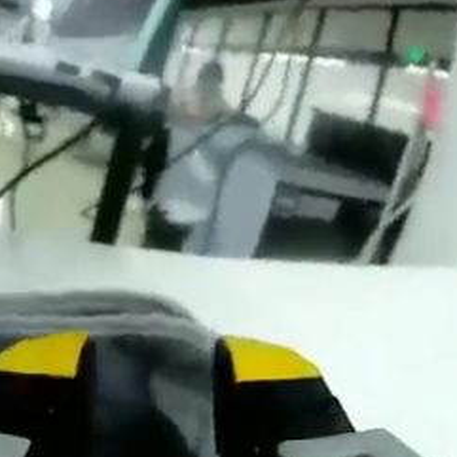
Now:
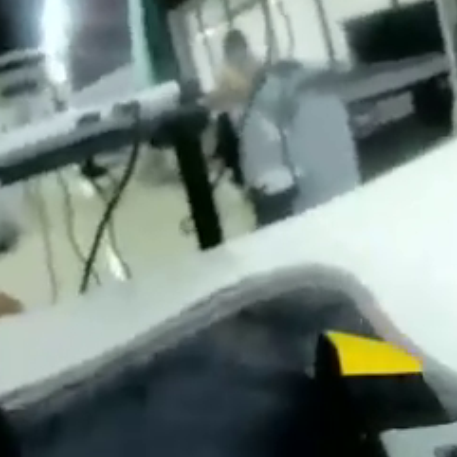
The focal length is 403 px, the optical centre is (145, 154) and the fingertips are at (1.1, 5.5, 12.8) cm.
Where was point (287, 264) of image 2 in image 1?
[157, 297]
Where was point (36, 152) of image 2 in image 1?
[4, 71]
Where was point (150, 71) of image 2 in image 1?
[142, 57]
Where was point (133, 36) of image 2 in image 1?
[148, 20]
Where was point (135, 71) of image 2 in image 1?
[130, 50]
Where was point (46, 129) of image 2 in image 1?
[23, 55]
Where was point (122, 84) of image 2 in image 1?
[107, 54]
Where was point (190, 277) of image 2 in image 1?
[65, 262]
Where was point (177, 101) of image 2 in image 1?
[152, 98]
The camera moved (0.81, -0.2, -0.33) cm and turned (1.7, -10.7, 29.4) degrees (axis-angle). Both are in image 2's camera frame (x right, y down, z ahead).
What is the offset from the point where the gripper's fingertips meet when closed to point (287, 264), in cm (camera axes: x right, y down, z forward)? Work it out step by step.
In image 1: (157, 297)
Lens distortion: too large to triangulate
Depth ≈ 25.2 cm
Right of the camera ≈ 9.5 cm
Down from the camera ≈ 7.4 cm
Offset = (right, down, depth) - fingertips = (9.5, 7.4, 25.2) - (1.1, 5.5, 12.8) = (8.4, 1.9, 12.4) cm
Between the fingers? no
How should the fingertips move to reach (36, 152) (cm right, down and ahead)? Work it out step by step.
In image 1: (4, 71)
Lens distortion: too large to triangulate
Depth ≈ 26.1 cm
Right of the camera = (x - centre x) * depth / focal length = (36 - 145) * 26.1 / 403 = -7.1 cm
Down from the camera = (y - centre y) * depth / focal length = (152 - 154) * 26.1 / 403 = -0.1 cm
Offset = (right, down, depth) - fingertips = (-7.1, -0.1, 26.1) - (1.1, 5.5, 12.8) = (-8.2, -5.6, 13.3) cm
Between the fingers? no
